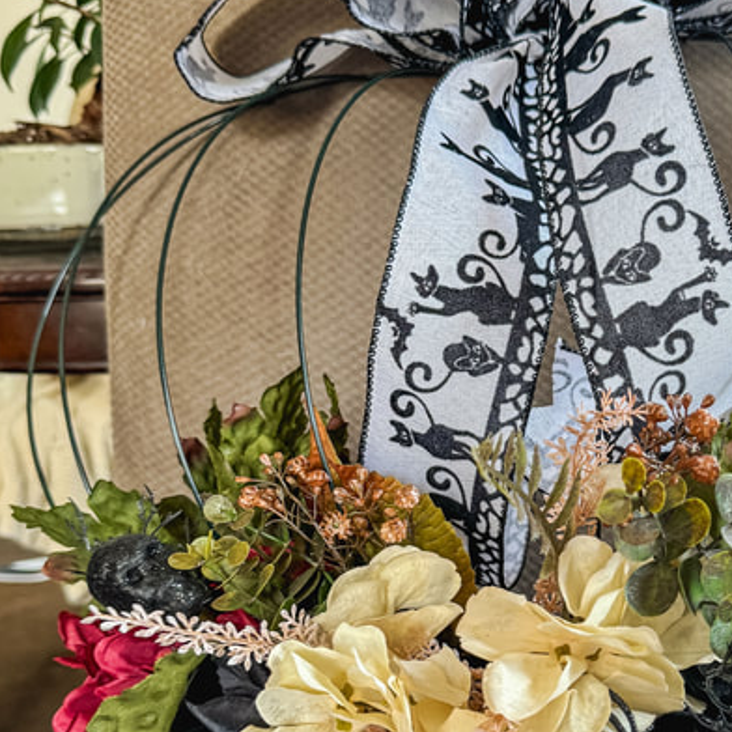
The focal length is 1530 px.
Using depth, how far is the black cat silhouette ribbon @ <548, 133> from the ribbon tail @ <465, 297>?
3.6 inches.
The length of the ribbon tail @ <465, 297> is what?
9.9 inches.
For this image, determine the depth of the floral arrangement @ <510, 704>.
22.3 inches.
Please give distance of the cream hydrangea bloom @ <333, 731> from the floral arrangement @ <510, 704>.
3.1 inches.
